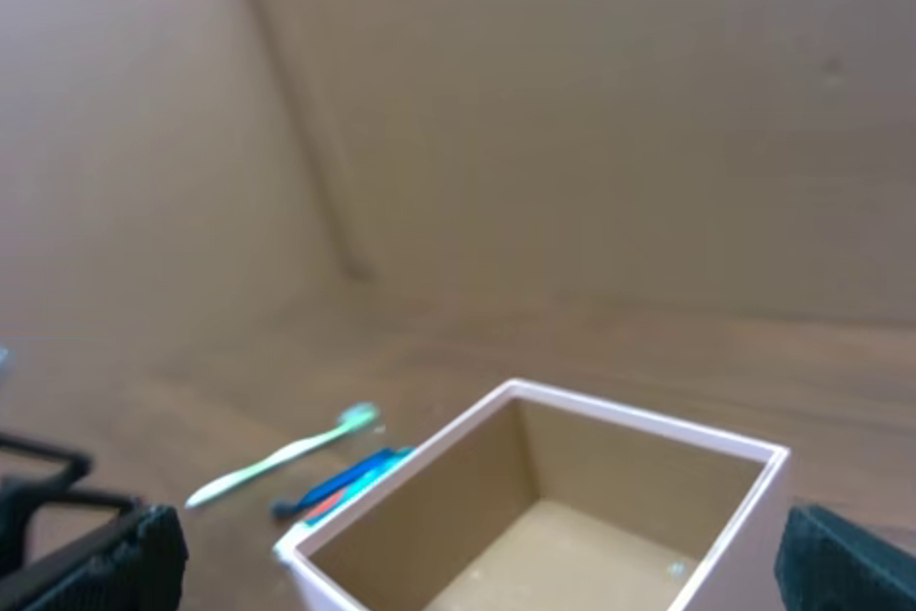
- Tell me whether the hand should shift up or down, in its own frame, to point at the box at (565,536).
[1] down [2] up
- 1
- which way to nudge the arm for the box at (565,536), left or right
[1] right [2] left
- 1
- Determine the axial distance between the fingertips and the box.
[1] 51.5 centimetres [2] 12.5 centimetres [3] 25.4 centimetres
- 3
